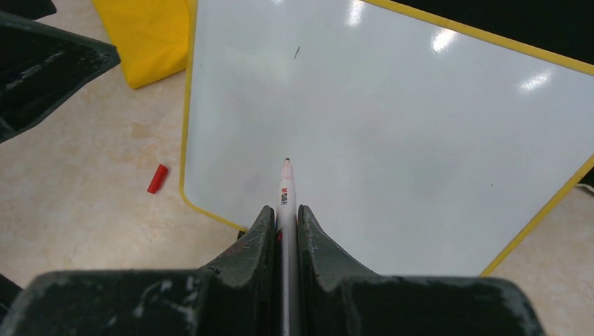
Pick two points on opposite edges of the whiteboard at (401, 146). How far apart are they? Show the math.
Real span ≈ 33.6 cm
Opposite edges: (191, 78), (552, 196)
Span in the image = √((552 - 191)² + (196 - 78)²) = 380 px
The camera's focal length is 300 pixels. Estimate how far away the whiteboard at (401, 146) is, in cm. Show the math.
Distance = focal length × real span / span in the image = 300 × 33.6 / 380 = 26.5 cm
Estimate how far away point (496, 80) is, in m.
0.221
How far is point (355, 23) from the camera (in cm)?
23.1
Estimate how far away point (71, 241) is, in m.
0.389
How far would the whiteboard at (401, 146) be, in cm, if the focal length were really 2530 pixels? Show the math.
Distance = focal length × real span / span in the image = 2530 × 33.6 / 380 = 223.7 cm
